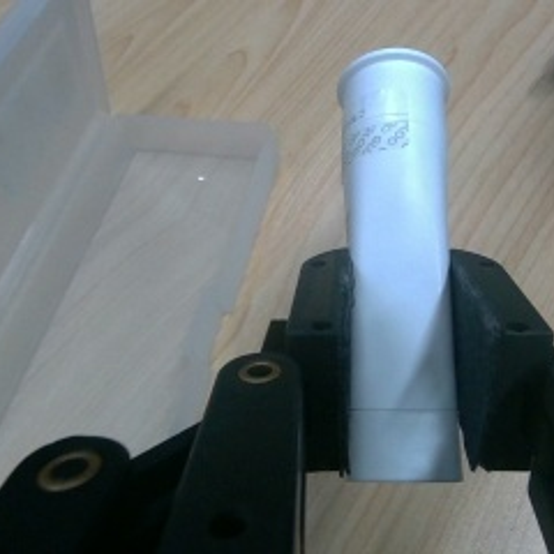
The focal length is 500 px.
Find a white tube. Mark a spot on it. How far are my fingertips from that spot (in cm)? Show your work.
Where the fingertips would meet: pixel (393, 310), depth ≈ 11.4 cm
White tube: pixel (393, 195), depth ≈ 9.7 cm
Ahead = object depth - fingertip depth = 9.7 - 11.4 = -1.7 cm
Right of the fingertips ≈ -0.1 cm
Down from the fingertips ≈ -2.3 cm
Total distance = √(ahead² + right² + down²) = √((-1.7)² + (-0.1)² + (-2.3)²) = 2.9 cm
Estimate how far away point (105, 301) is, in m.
0.187
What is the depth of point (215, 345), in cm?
17.5
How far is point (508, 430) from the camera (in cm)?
7.8
